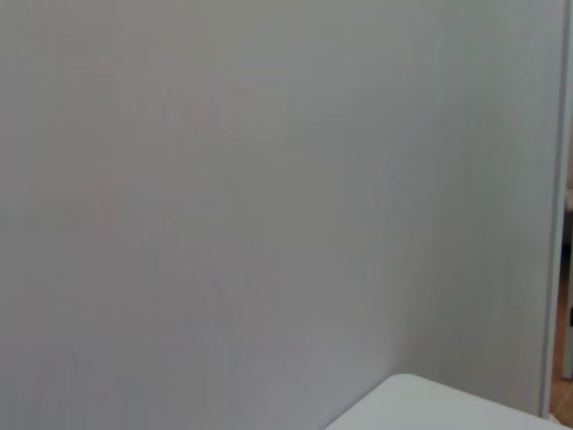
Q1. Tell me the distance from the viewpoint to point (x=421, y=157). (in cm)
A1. 70.0 centimetres

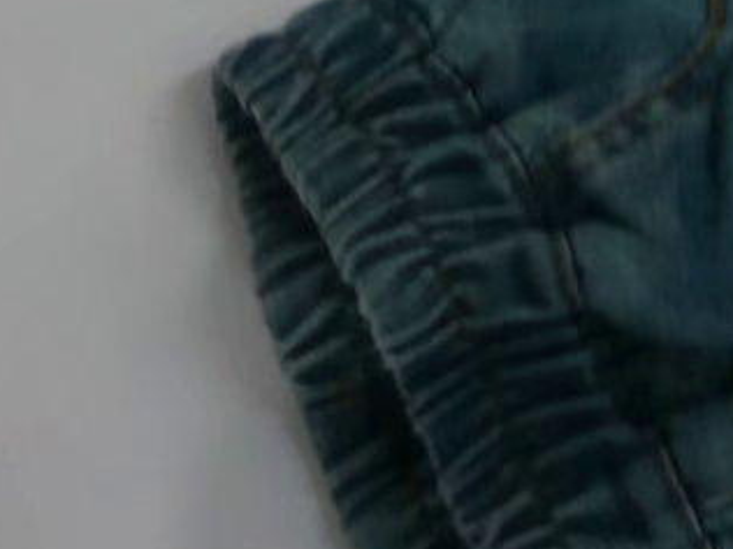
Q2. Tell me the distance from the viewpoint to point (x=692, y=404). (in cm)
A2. 27.1 centimetres

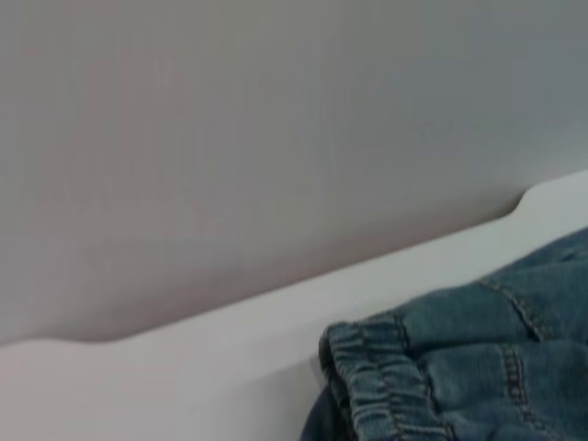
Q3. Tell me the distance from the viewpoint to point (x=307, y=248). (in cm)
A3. 39.4 centimetres

